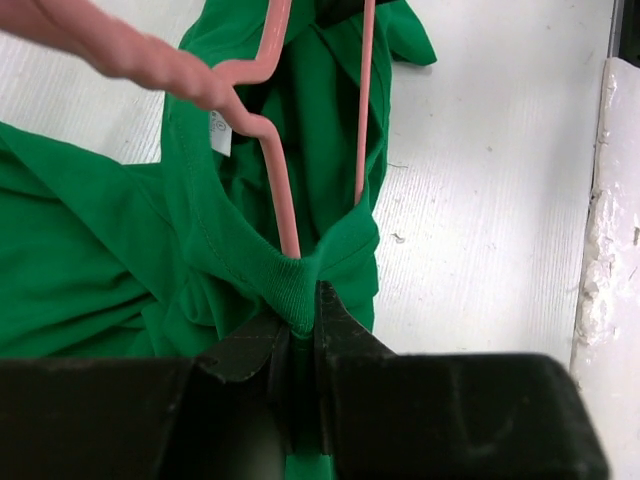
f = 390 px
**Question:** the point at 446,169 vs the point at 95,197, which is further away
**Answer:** The point at 446,169.

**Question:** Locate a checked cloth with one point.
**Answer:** Checked cloth not visible.

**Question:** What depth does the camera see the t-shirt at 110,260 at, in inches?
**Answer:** 8.7 inches.

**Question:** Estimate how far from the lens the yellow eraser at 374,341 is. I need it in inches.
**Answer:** Can't see any yellow eraser.

